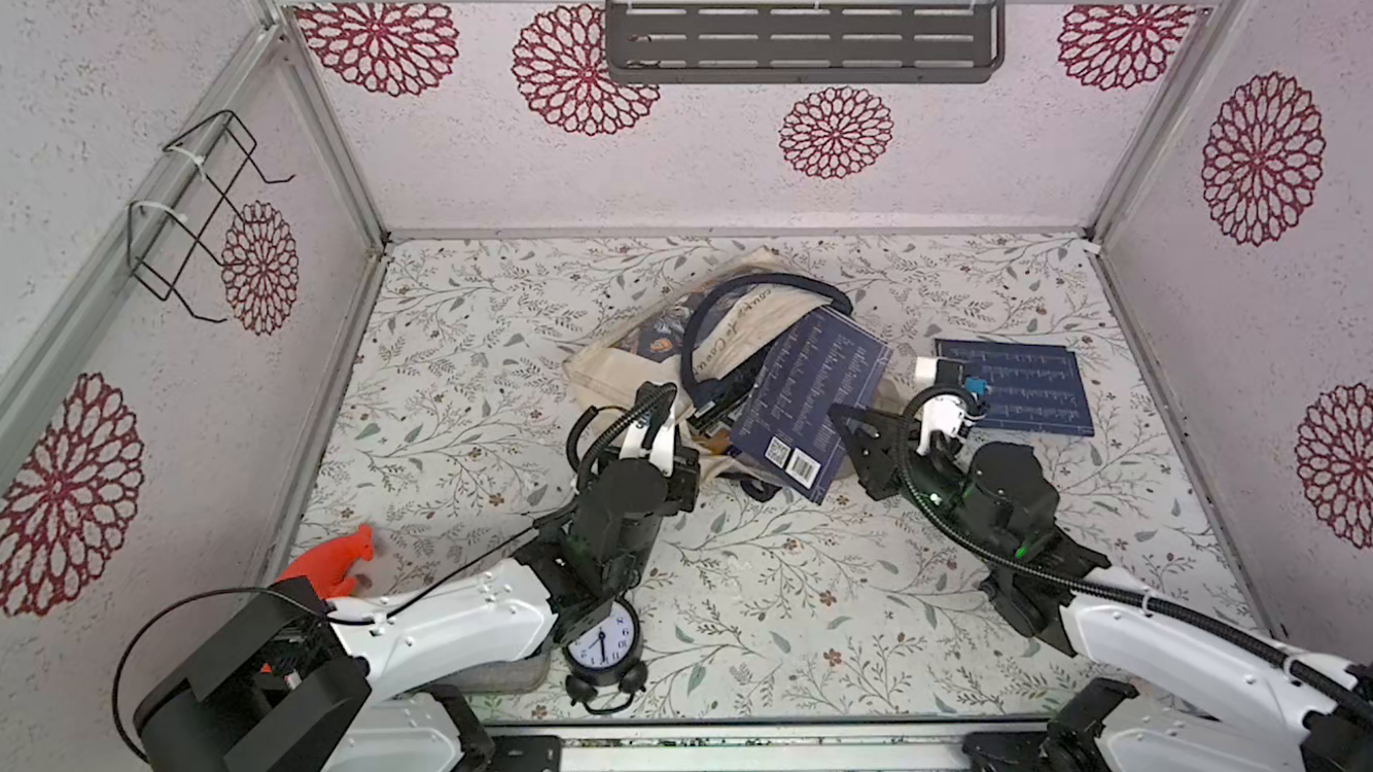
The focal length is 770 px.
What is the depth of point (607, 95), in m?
1.089
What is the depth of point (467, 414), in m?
1.029
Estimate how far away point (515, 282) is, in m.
1.173
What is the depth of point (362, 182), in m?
1.188
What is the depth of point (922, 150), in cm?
116.6
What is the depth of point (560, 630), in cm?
61.5
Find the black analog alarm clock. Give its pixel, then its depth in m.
(602, 665), 0.801 m
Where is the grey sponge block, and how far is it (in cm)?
(507, 678), 78.3 cm
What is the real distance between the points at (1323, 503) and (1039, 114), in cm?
60.2
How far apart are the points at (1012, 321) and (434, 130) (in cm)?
89.6
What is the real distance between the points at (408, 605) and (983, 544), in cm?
46.6
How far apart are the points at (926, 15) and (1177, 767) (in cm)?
83.5
